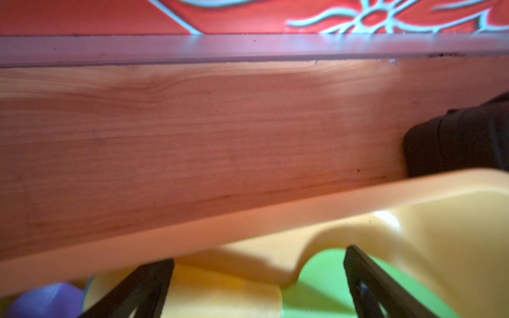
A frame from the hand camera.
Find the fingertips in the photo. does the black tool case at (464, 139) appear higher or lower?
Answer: higher
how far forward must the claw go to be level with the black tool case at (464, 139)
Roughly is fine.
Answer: 35 mm
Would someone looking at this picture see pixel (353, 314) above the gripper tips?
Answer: no
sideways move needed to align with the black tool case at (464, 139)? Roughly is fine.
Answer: 122 mm to the right
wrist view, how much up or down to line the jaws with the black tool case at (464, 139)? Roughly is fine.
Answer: 47 mm up
